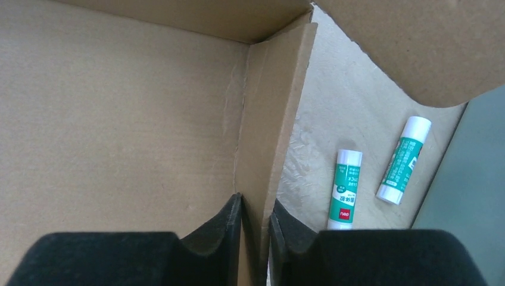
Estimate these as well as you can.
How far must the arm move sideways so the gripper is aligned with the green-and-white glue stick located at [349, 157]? 3.1 in right.
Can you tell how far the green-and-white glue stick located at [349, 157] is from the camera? Approximately 8.4 in.
